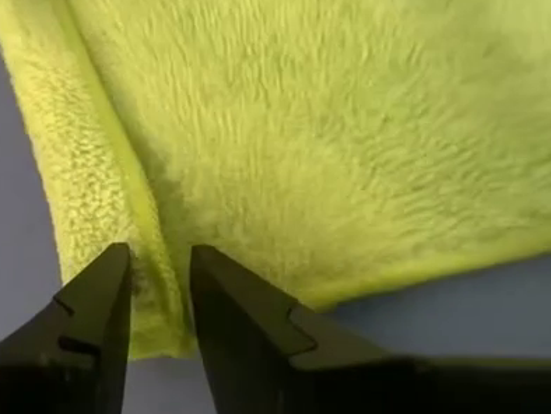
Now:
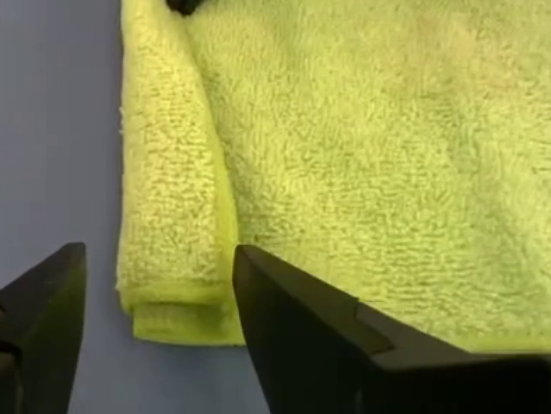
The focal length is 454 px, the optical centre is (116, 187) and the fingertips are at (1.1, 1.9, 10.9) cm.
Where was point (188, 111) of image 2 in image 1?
[73, 115]
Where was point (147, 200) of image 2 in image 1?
[65, 234]
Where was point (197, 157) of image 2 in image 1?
[97, 165]
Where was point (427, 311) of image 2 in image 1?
[431, 223]
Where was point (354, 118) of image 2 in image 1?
[273, 3]
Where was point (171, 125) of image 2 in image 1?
[61, 140]
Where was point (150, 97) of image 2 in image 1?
[35, 114]
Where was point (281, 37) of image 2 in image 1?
out of view
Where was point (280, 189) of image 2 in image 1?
[202, 136]
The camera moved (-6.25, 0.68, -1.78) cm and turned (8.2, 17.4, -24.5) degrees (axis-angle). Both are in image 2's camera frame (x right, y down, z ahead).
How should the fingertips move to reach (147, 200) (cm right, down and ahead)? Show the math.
In image 1: (65, 234)
Lens distortion: small
Without the rotation = (65, 234) rotated by (-8.2, -17.4, 24.5) degrees = (-115, 247)
Disparity in x = -115 - 147 = -262 px
Pixels from centre = -115 - 116 = -231 px
Depth = (focal length * move right - pixels from centre * move ahead) / disparity = (454 * (-6.25) - (-231) * (-1.78)) / (-262) = (-2837.5 - 411.18) / (-262) = -3248.68 / (-262) = 12.4 cm
Right of the camera = (x - centre x) * depth / focal length = (147 - 116) * 12.4 / 454 = 0.8 cm
Down from the camera = (y - centre y) * depth / focal length = (200 - 187) * 12.4 / 454 = 0.4 cm
Offset = (right, down, depth) - fingertips = (0.8, 0.4, 12.4) - (1.1, 1.9, 10.9) = (-0.3, -1.5, 1.5) cm
Would closing now pinch that exact spot? no
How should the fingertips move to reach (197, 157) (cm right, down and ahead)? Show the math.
In image 1: (97, 165)
Lens distortion: small
Without the rotation = (97, 165) rotated by (-8.2, -17.4, 24.5) degrees = (-46, 192)
Disparity in x = -46 - 197 = -243 px
Pixels from centre = -46 - 116 = -162 px
Depth = (focal length * move right - pixels from centre * move ahead) / disparity = (454 * (-6.25) - (-162) * (-1.78)) / (-243) = (-2837.5 - 288.36) / (-243) = -3125.86 / (-243) = 12.9 cm
Right of the camera = (x - centre x) * depth / focal length = (197 - 116) * 12.9 / 454 = 2.3 cm
Down from the camera = (y - centre y) * depth / focal length = (157 - 187) * 12.9 / 454 = -0.9 cm
Offset = (right, down, depth) - fingertips = (2.3, -0.9, 12.9) - (1.1, 1.9, 10.9) = (1.2, -2.8, 2.0) cm
Would closing now pinch that exact spot? no
